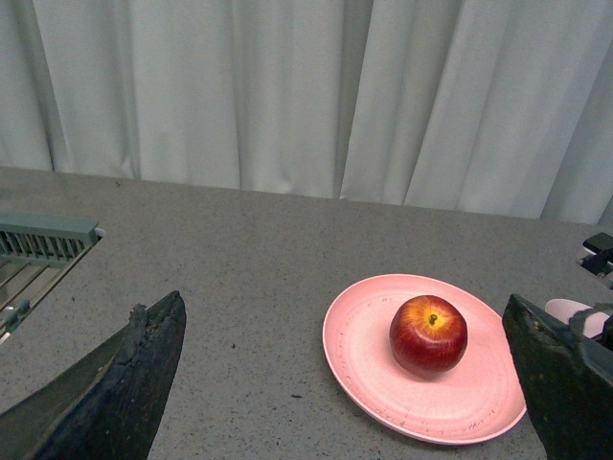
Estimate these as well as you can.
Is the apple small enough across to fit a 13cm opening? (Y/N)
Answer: Y
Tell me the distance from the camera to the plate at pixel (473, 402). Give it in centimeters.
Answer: 39.1cm
